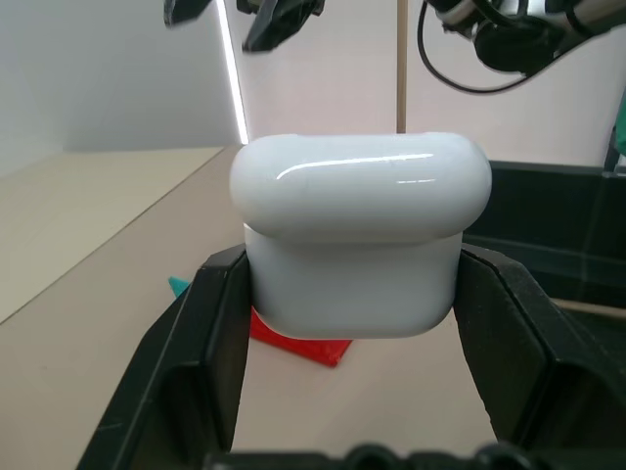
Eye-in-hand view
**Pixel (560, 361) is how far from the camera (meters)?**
That's 0.058 meters.

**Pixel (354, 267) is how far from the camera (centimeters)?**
I'd estimate 8.5 centimeters.

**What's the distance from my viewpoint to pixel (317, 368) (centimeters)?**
It's roughly 24.6 centimeters from the lens.

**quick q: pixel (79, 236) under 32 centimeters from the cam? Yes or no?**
no

